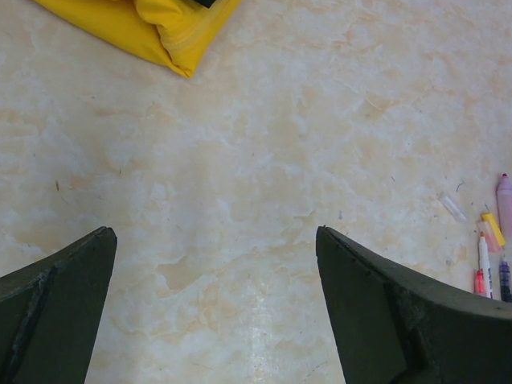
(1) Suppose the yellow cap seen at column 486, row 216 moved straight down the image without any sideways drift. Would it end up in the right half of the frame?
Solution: yes
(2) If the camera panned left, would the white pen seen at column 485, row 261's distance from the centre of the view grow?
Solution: yes
